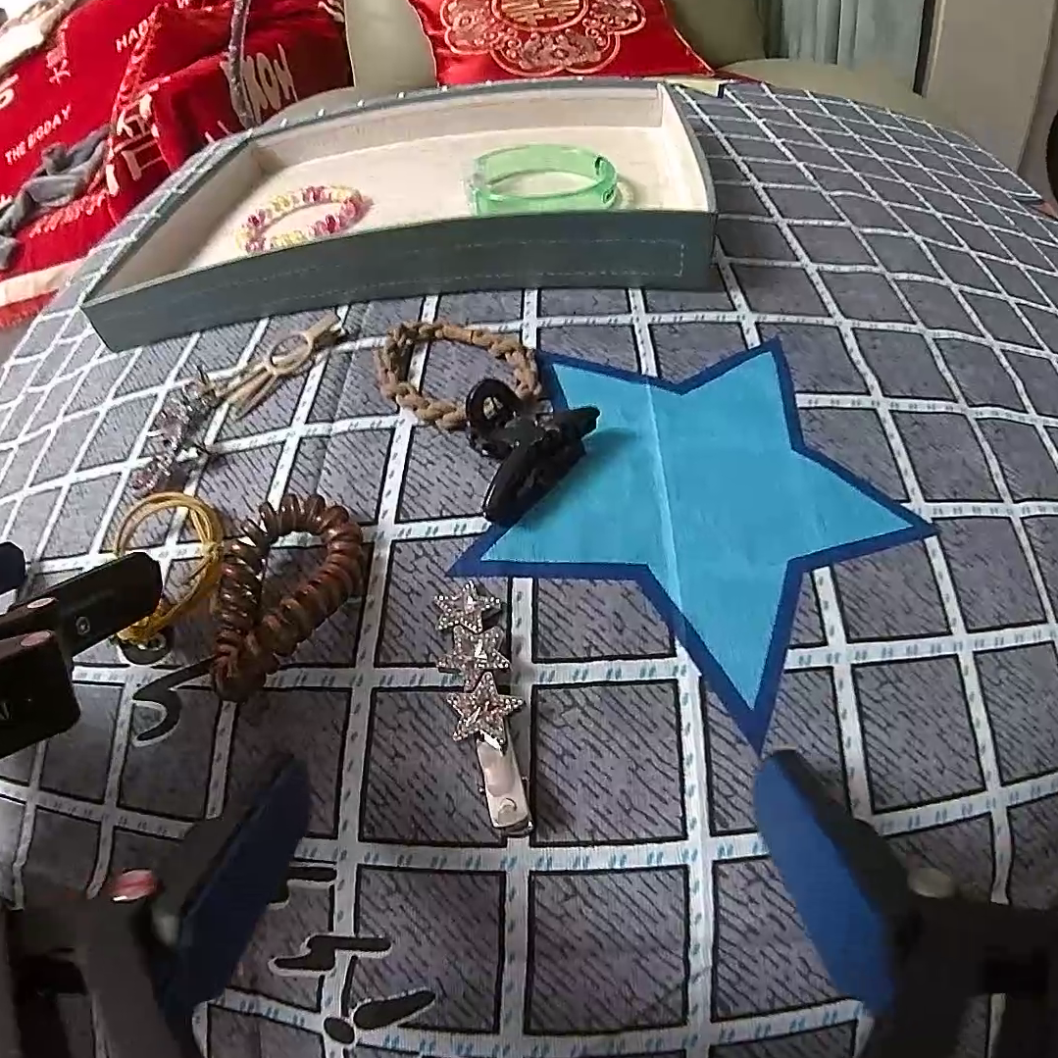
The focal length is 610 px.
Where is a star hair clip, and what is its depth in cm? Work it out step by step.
Pixel: (484, 682)
Edge pixels: (457, 716), (523, 701)
Size in pixels = √((523 − 457)² + (716 − 701)²) = 68 px
Real size ≈ 1.6 cm
Distance = focal length × real size / size in pixels = 610 × 1.6 / 68 = 14.4 cm
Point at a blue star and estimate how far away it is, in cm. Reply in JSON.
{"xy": [691, 497], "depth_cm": 16.1}
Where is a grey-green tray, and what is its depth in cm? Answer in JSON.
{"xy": [406, 270], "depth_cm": 20.6}
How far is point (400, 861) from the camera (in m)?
0.124
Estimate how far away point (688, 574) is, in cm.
15.0
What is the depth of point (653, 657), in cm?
14.1
